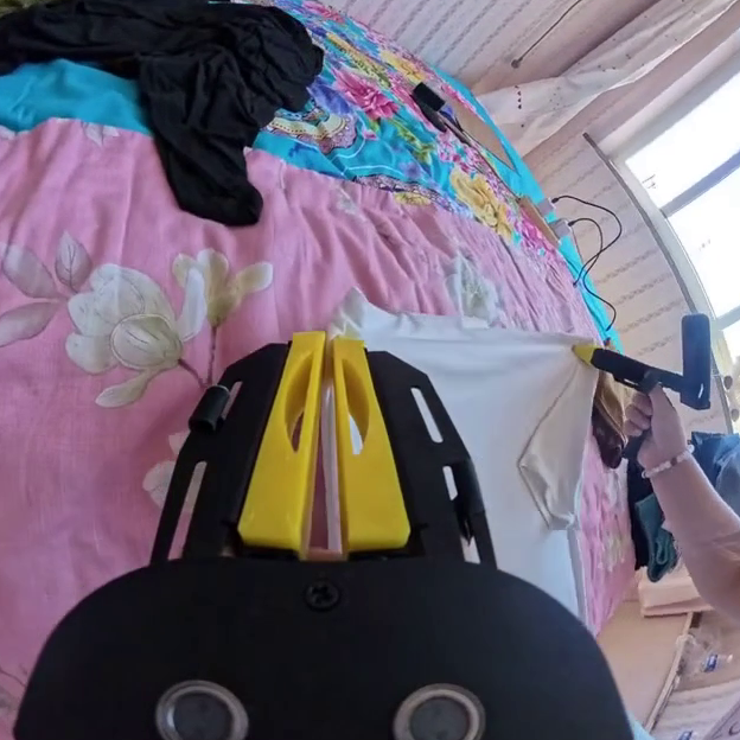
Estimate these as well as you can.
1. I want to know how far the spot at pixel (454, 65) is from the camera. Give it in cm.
~126.6 centimetres
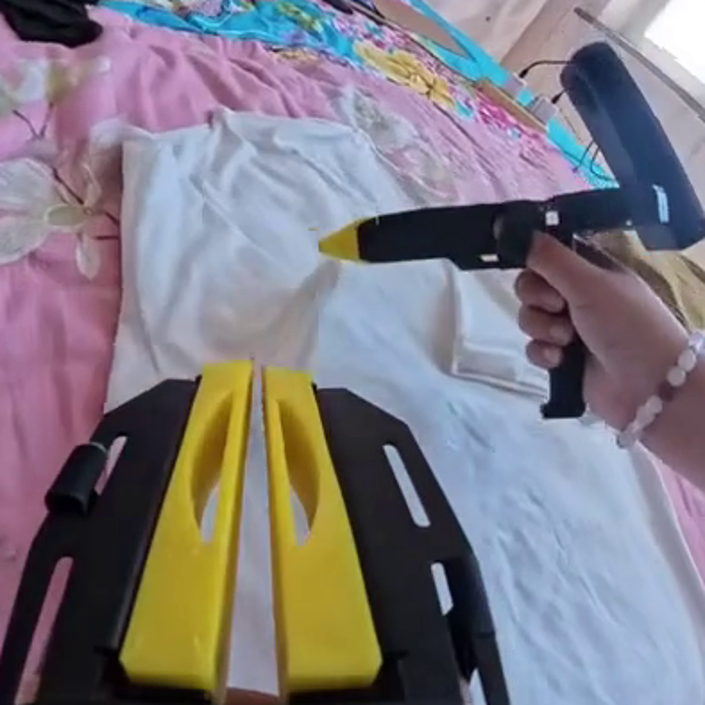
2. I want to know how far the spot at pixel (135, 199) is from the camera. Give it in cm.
~33.9 centimetres
